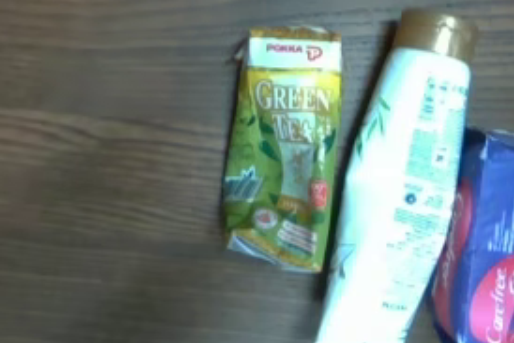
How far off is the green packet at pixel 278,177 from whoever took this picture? Depth: 13.6 inches.
